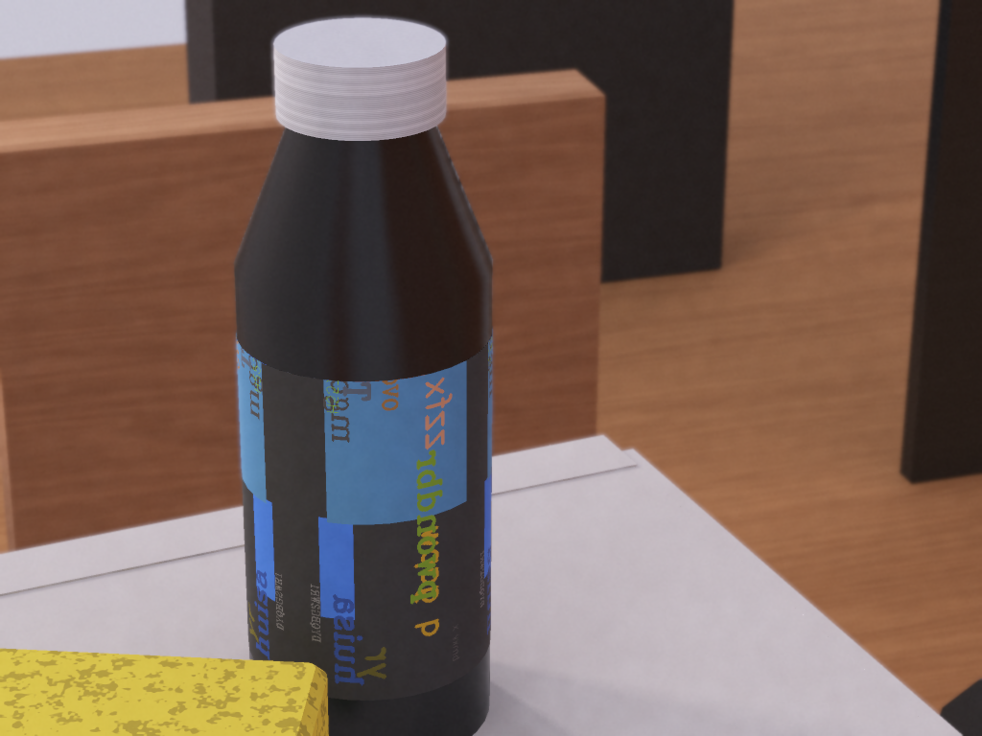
the spot at pixel [915, 228] to the bottle @ [368, 388] dist - 12.3 ft
depth of the bottle @ [368, 388] - 1.4 ft
measured distance the spot at pixel [214, 72] to the spot at pixel [859, 635] - 4.3 ft
which nearer the spot at pixel [859, 635] or the spot at pixel [915, 228] - The spot at pixel [859, 635]
viewer distance to the spot at pixel [214, 72] - 11.6 ft
farther from camera (the spot at pixel [425, 649] vs the spot at pixel [544, 242]) - The spot at pixel [544, 242]
